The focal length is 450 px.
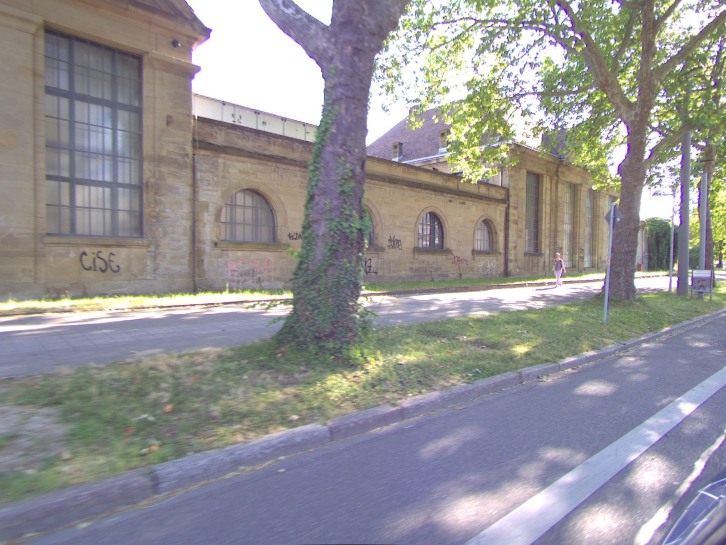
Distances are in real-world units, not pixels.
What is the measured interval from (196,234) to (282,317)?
29.4 feet

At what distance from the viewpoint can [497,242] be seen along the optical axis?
89.4ft

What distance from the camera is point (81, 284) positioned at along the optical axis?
39.1ft

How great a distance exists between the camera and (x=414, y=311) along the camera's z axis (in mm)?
11236

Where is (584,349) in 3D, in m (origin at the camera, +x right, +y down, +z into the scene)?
(4.03, 1.34, 8.32)

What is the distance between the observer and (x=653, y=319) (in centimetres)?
1193

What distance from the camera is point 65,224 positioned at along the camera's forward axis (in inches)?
476

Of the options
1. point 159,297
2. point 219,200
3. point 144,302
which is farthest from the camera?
point 219,200

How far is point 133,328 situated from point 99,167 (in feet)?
23.4

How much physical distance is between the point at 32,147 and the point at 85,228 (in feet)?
7.48

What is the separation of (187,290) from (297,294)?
9.17m

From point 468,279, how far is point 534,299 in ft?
18.5

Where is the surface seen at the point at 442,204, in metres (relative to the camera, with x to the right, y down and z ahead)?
(4.08, -3.35, 23.20)

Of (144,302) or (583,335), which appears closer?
(583,335)

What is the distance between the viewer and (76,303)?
967 cm

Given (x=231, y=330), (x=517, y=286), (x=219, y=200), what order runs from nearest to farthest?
(x=231, y=330) → (x=219, y=200) → (x=517, y=286)

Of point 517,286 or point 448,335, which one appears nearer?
point 448,335

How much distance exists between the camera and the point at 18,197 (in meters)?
10.9

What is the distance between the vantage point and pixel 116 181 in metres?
12.8

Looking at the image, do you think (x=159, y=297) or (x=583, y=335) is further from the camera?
(x=159, y=297)

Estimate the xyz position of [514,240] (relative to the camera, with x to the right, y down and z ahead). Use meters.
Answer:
(9.41, -1.89, 28.14)

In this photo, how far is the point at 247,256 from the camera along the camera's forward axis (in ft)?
51.1

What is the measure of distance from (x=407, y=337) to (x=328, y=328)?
8.23 feet
